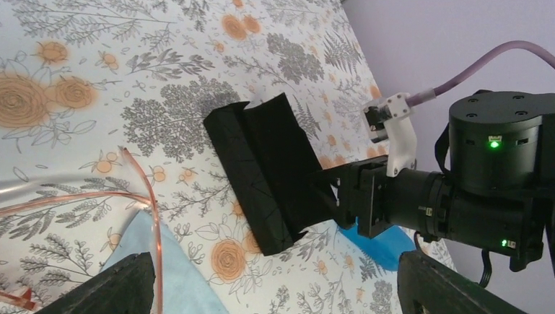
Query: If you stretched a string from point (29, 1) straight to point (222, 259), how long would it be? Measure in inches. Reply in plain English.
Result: Going straight from point (29, 1) to point (222, 259) covers 11.2 in.
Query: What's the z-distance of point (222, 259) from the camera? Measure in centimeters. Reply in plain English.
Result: From where the picture was taken, point (222, 259) is about 30.0 cm away.
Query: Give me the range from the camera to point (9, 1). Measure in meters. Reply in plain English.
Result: Point (9, 1) appears at a camera distance of 0.246 m.
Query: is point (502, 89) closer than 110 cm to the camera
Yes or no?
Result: Yes.
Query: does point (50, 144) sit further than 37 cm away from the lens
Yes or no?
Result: No.
